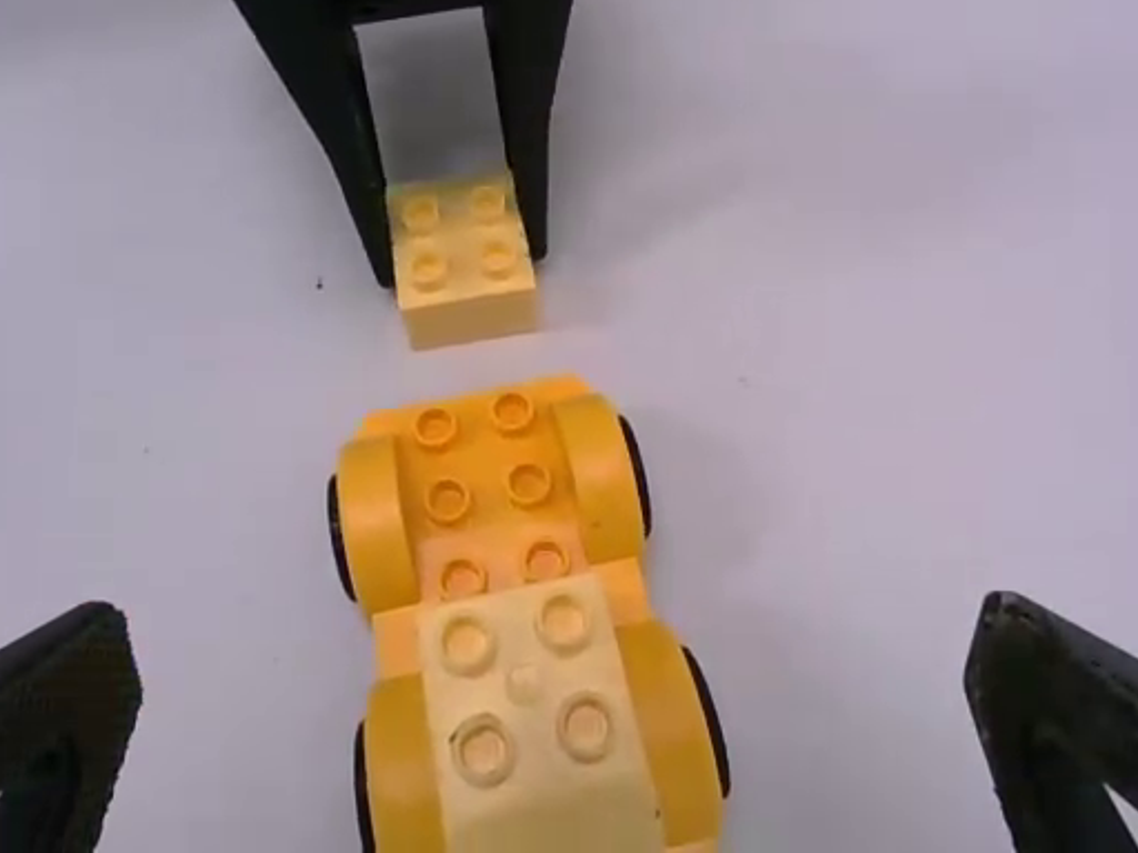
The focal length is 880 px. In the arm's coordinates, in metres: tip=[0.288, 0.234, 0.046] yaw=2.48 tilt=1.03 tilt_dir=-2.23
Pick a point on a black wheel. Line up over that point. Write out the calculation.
Black wheel: pixel (705, 698)
Where the gripper would land: (552, 719)
Offset right in the picture ≈ 0.025 m
Offset up in the picture ≈ 0.005 m
Picture right, in the arm's axes = (cos(yaw), sin(yaw)) = (cos(2.48), sin(2.48)) = (-0.789, 0.614)
Picture up, in the arm's axes = (-sin(yaw), cos(yaw)) = (-0.614, -0.789)
Move = offset right · picture right + offset up · picture up = 0.025 · (-0.789, 0.614) + 0.005 · (-0.614, -0.789) = (-0.023, 0.011) m
Target = tip + move = (0.288, 0.234) + (-0.023, 0.011) = (0.265, 0.245) m
Distance to move = √((-0.023)² + 0.011²) = 0.025 m
Lined up to begin with (within 0.02 m)? 0.025 ≥ 0.02, so no
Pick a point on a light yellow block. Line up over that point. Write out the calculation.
Light yellow block: pixel (463, 265)
Where the gripper would land: (552, 719)
Offset right in the picture ≈ -0.020 m
Offset up in the picture ≈ 0.101 m
Picture right, in the arm's axes = (cos(yaw), sin(yaw)) = (cos(2.48), sin(2.48)) = (-0.789, 0.614)
Picture up, in the arm's axes = (-sin(yaw), cos(yaw)) = (-0.614, -0.789)
Move = offset right · picture right + offset up · picture up = -0.020 · (-0.789, 0.614) + 0.101 · (-0.614, -0.789) = (-0.046, -0.092) m
Target = tip + move = (0.288, 0.234) + (-0.046, -0.092) = (0.242, 0.142) m
Distance to move = √((-0.046)² + (-0.092)²) = 0.103 m
Lined up to begin with (within 0.02 m)? 0.103 ≥ 0.02, so no
